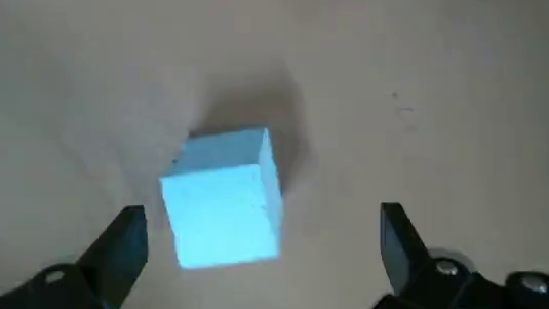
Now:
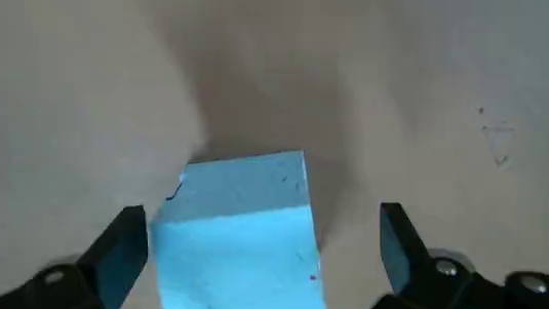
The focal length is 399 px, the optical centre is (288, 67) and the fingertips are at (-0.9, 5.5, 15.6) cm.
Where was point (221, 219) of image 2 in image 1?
[205, 173]
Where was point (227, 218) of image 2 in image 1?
[208, 173]
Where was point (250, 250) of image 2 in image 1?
[223, 195]
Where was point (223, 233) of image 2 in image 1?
[206, 182]
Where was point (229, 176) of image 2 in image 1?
[214, 144]
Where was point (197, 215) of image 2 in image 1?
[191, 170]
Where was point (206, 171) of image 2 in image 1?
[199, 141]
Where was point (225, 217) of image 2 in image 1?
[206, 172]
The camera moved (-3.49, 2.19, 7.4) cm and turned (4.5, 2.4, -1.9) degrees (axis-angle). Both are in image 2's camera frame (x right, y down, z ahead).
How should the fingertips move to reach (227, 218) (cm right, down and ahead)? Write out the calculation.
Match in image 1: (208, 173)
Lens distortion: small
Without the rotation = (208, 173) rotated by (-4.5, -2.4, 1.9) degrees = (184, 205)
Disparity in x = 184 - 227 = -43 px
Pixels from centre = 184 - 288 = -104 px
Depth = (focal length * move right - pixels from centre * move ahead) / disparity = (399 * (-3.49) - (-104) * 7.4) / (-43) = (-1392.51 - (-769.6)) / (-43) = -622.91 / (-43) = 14.5 cm
Right of the camera = (x - centre x) * depth / focal length = (227 - 288) * 14.5 / 399 = -2.2 cm
Down from the camera = (y - centre y) * depth / focal length = (218 - 67) * 14.5 / 399 = 5.5 cm
From the fingertips = (right, down, depth) - fingertips = (-2.2, 5.5, 14.5) - (-0.9, 5.5, 15.6) = (-1.3, 0.0, -1.1) cm
Between the fingers? yes
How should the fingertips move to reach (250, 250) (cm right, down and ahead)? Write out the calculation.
Match in image 1: (223, 195)
Lens distortion: small
Without the rotation = (223, 195) rotated by (-4.5, -2.4, 1.9) degrees = (199, 229)
Disparity in x = 199 - 250 = -51 px
Pixels from centre = 199 - 288 = -89 px
Depth = (focal length * move right - pixels from centre * move ahead) / disparity = (399 * (-3.49) - (-89) * 7.4) / (-51) = (-1392.51 - (-658.6)) / (-51) = -733.91 / (-51) = 14.4 cm
Right of the camera = (x - centre x) * depth / focal length = (250 - 288) * 14.4 / 399 = -1.4 cm
Down from the camera = (y - centre y) * depth / focal length = (250 - 67) * 14.4 / 399 = 6.6 cm
From the fingertips = (right, down, depth) - fingertips = (-1.4, 6.6, 14.4) - (-0.9, 5.5, 15.6) = (-0.5, 1.1, -1.2) cm
Between the fingers? maybe
